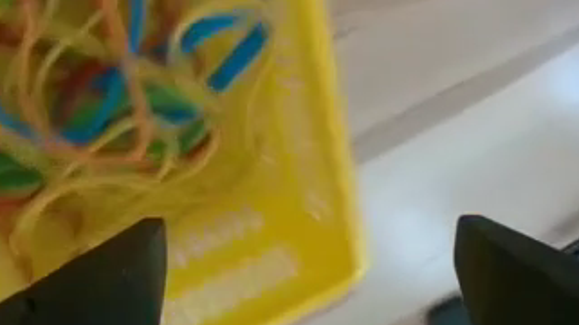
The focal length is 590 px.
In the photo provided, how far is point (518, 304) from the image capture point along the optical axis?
87 millimetres

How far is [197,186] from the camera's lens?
0.202m

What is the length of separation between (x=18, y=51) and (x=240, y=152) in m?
0.080

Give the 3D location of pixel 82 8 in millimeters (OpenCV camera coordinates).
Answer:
(-57, -43, 157)

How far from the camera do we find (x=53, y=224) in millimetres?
184

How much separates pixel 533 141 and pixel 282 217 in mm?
160

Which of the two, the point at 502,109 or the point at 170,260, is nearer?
the point at 170,260

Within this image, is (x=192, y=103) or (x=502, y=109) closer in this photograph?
(x=192, y=103)

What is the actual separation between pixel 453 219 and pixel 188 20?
0.193m

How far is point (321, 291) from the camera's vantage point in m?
0.190

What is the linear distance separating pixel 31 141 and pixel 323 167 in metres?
0.084

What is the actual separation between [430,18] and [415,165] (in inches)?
2.65

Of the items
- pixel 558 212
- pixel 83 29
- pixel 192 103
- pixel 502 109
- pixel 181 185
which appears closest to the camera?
pixel 83 29

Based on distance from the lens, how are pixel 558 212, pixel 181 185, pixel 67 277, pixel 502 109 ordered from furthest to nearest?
pixel 558 212, pixel 502 109, pixel 181 185, pixel 67 277

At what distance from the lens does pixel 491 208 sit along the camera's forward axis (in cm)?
30.9

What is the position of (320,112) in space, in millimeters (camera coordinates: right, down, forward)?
(8, -14, 163)

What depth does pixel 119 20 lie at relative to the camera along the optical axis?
0.157 meters

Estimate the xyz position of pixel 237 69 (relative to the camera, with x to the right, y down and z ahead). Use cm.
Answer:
(-1.6, -2.8, 17.2)

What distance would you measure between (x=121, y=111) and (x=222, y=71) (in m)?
0.032

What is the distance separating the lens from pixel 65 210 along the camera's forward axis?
18.5 cm

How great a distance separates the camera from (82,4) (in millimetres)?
157

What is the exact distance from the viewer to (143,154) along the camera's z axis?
171 millimetres
